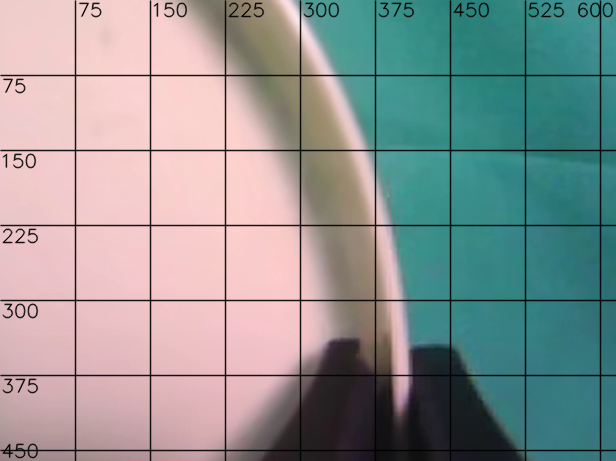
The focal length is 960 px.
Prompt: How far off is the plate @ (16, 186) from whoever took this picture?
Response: approximately 4.9 in

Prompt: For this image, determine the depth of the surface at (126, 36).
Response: approximately 4.9 in

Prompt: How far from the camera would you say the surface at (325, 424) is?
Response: approximately 3.8 in

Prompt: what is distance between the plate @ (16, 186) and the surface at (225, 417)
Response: approximately 1.6 in

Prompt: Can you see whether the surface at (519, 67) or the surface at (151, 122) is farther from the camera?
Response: the surface at (519, 67)

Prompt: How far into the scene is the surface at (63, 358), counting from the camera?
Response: approximately 5.0 in

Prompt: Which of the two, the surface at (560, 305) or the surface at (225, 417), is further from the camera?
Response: the surface at (560, 305)

